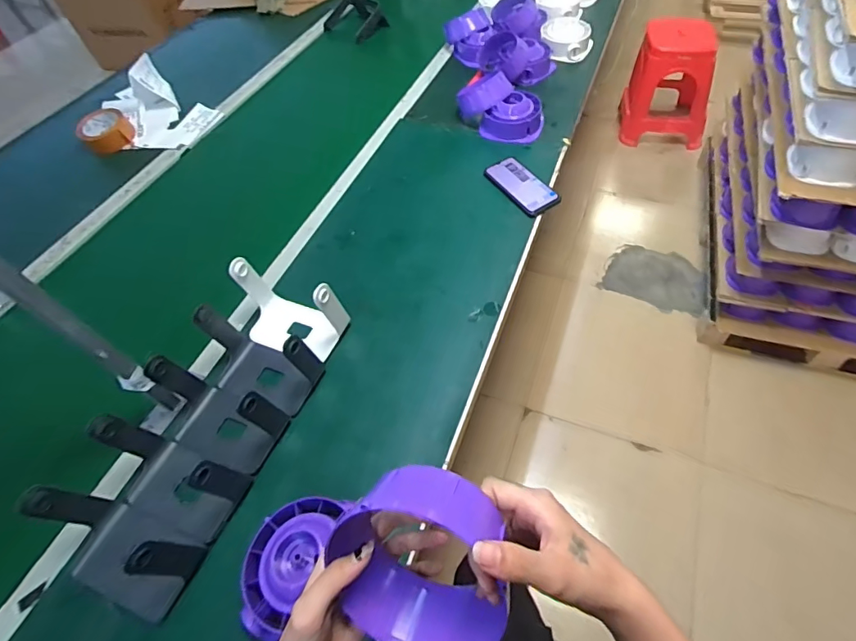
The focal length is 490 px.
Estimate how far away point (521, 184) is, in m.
0.964
